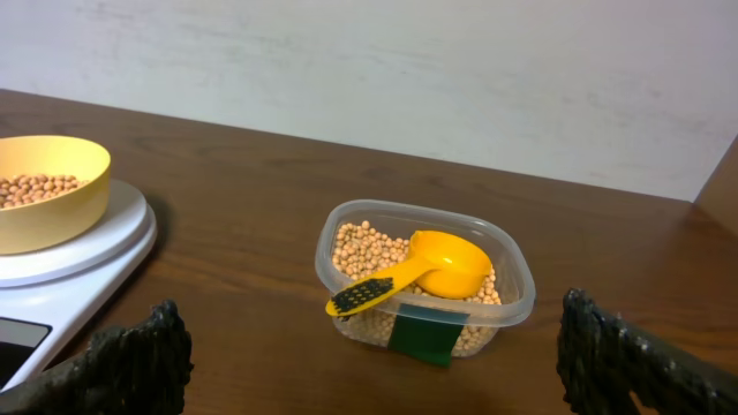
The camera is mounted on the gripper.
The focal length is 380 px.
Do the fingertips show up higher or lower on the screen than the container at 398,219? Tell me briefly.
The fingertips are lower in the picture.
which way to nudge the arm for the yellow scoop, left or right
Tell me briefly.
Right, as far as I can tell.
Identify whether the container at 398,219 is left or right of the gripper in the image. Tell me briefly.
I'd say right.
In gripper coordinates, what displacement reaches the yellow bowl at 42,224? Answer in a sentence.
Shift 8.6 in to the left, 1.7 in down and 5.8 in forward.
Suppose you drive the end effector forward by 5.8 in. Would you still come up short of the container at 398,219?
yes
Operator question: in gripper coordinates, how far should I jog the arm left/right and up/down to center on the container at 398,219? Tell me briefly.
Go 1.1 in to the right and 3.1 in down.
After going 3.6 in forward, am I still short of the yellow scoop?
yes
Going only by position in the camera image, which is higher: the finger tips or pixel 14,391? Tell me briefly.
In the camera image, the finger tips appear higher than pixel 14,391.
